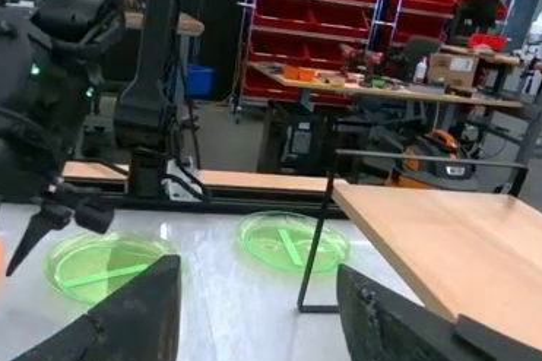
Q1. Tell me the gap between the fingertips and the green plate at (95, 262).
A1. 43.9 cm

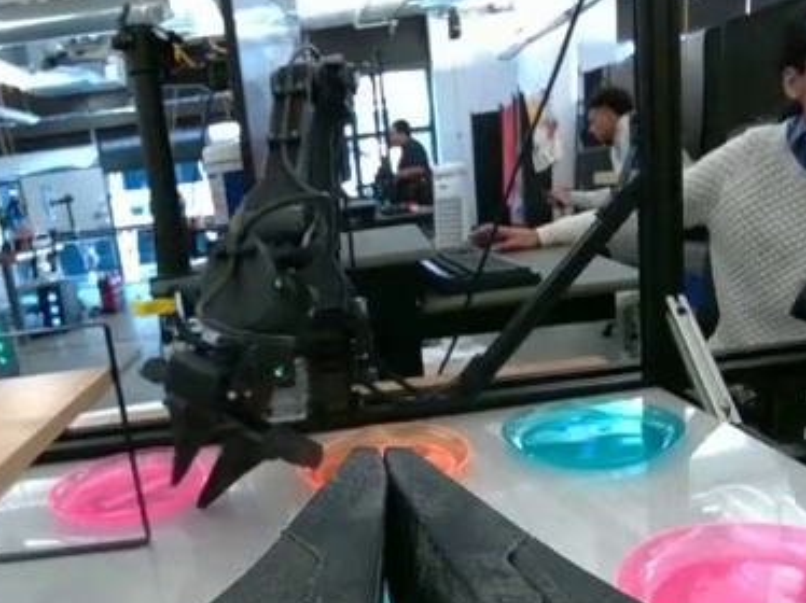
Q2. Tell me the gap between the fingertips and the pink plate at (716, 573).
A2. 38.0 cm

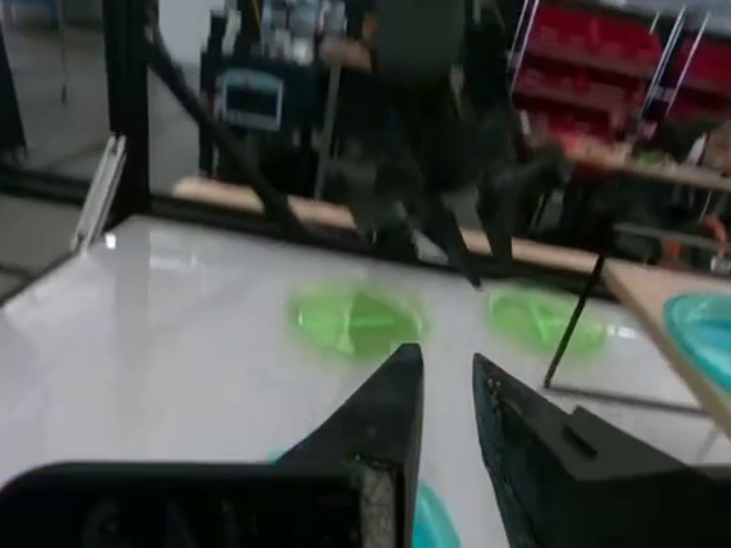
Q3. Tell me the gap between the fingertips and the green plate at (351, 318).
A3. 41.7 cm

